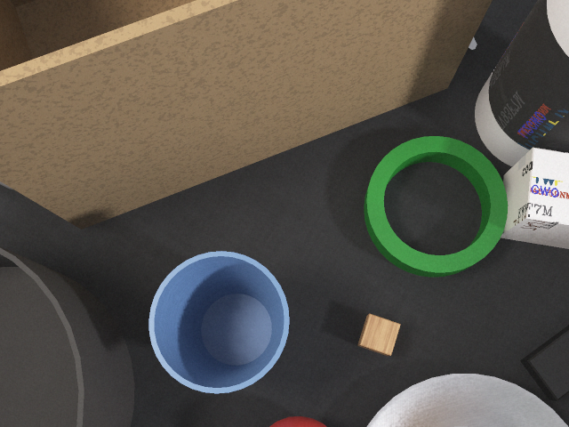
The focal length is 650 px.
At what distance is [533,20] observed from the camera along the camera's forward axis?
1.205 ft

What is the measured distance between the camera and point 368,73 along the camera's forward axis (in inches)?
16.30

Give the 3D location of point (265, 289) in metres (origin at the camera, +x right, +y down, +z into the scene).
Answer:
(-0.012, 0.048, 0.412)

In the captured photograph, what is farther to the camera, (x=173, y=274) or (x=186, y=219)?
(x=186, y=219)

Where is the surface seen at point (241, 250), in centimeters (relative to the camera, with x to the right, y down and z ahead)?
(-3.2, 2.7, 48.0)

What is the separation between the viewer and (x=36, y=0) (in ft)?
1.735

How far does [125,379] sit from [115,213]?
0.397 ft

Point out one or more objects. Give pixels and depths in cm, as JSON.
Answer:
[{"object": "cup", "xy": [219, 322], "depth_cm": 46.4}, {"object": "block", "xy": [379, 334], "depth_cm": 44.0}]

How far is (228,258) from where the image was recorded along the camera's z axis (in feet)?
1.258

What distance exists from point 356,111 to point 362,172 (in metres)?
0.047

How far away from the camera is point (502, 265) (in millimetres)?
470

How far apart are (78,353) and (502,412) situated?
279 millimetres

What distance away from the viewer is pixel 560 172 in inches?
16.40

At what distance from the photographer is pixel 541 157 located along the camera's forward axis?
41.9cm

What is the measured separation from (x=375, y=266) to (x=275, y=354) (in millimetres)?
135

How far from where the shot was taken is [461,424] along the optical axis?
44.2 cm
